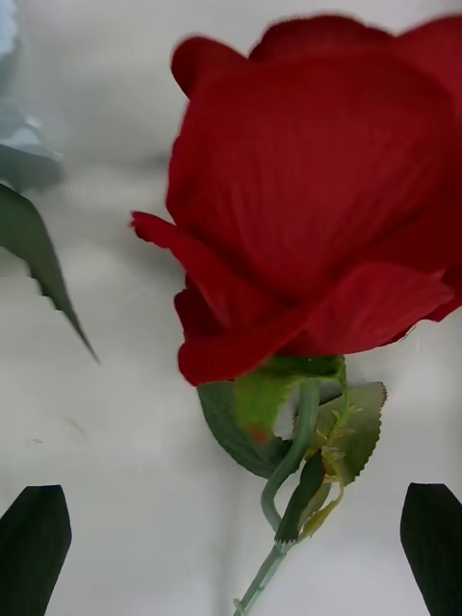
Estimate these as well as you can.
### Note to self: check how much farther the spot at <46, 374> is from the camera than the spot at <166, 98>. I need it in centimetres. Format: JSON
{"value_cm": 3.7}

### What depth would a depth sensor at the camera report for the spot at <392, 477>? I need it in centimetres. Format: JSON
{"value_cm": 14.9}

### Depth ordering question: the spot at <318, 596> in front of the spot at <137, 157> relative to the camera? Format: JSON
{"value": false}

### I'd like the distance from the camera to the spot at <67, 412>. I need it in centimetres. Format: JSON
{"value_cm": 15.0}

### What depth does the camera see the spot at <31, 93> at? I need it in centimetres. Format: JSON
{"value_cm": 11.0}

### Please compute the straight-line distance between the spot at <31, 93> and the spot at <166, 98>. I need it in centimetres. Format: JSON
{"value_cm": 4.1}

